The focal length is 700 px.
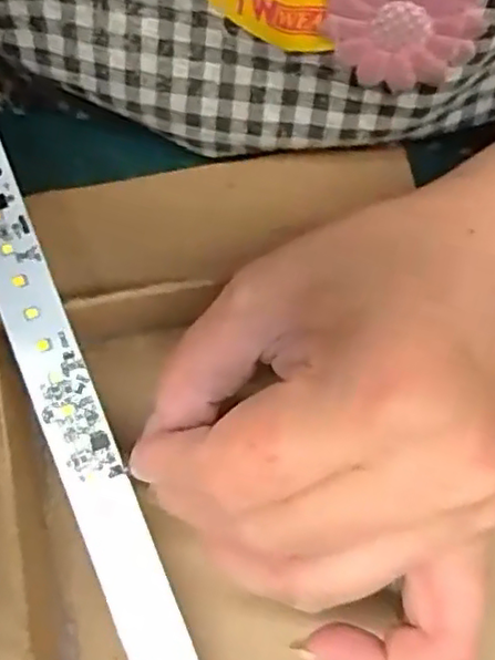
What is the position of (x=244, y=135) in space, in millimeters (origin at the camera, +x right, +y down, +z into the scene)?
(-2, -62, 227)

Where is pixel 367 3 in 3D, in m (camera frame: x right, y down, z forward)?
(0.029, -0.081, 0.180)

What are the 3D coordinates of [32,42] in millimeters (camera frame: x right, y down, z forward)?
(-67, -89, 216)

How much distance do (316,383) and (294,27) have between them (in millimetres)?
106

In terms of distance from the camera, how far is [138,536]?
0.639 feet

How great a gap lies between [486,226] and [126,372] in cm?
12.2

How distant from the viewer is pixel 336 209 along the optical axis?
25.4 centimetres

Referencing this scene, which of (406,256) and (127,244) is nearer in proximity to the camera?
(406,256)

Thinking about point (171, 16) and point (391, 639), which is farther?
point (171, 16)

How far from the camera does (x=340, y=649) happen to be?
0.177m

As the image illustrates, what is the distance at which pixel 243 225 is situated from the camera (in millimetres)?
253

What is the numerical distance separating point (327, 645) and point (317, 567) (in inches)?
1.10

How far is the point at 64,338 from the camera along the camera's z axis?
0.200m

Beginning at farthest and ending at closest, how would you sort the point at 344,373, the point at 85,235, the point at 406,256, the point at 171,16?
1. the point at 85,235
2. the point at 171,16
3. the point at 406,256
4. the point at 344,373

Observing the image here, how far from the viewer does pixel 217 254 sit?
0.819 ft

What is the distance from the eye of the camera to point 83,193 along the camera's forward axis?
0.248 metres

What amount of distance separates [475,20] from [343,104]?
4.7cm

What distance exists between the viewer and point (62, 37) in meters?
0.213

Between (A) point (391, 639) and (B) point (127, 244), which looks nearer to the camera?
(A) point (391, 639)

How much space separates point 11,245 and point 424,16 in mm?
126

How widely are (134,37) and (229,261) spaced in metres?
0.079

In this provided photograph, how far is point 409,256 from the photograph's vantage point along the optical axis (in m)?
0.163

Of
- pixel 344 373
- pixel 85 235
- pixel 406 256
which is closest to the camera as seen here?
pixel 344 373
